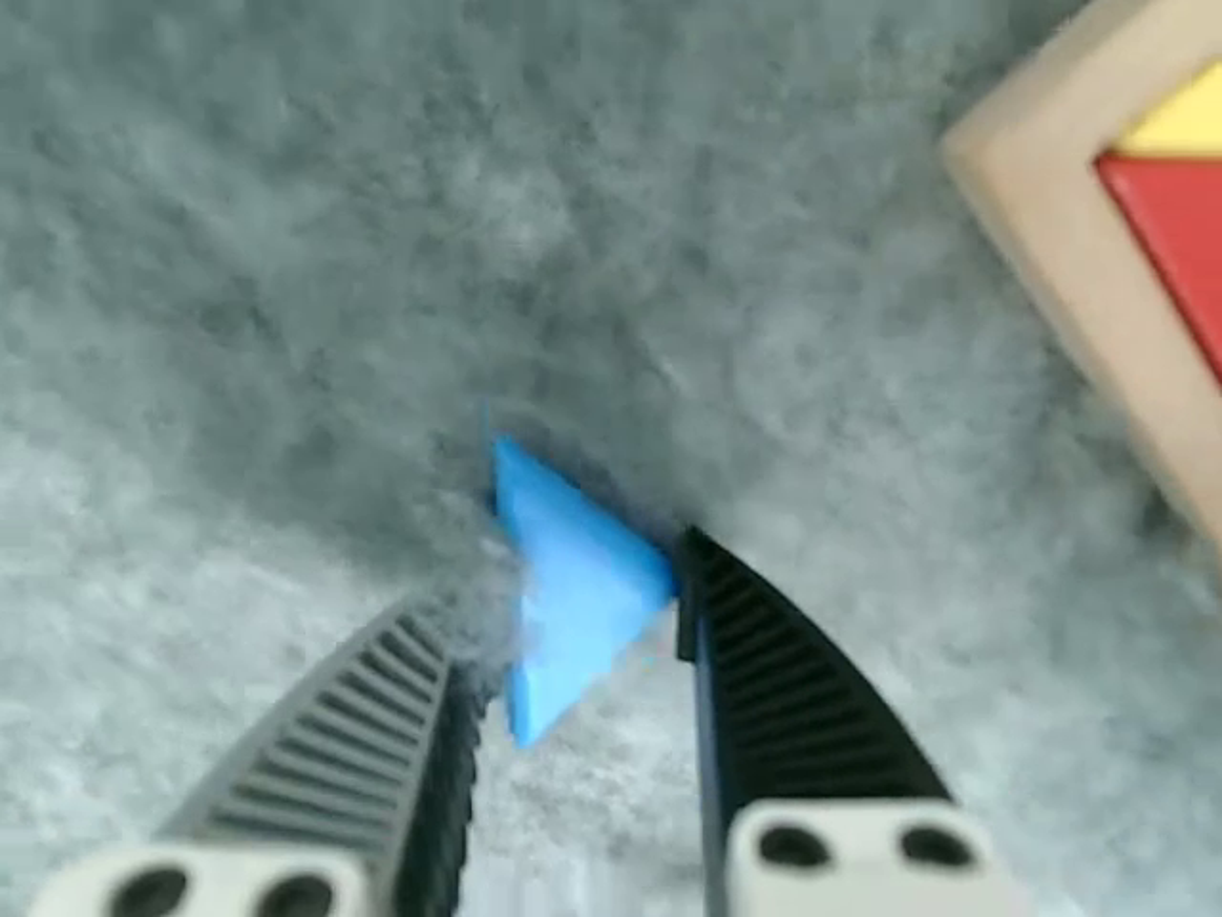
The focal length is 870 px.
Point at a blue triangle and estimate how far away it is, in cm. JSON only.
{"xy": [573, 574], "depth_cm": 10.3}
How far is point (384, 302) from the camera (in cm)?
9.4
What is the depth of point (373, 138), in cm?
8.6
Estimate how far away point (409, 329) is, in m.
0.096
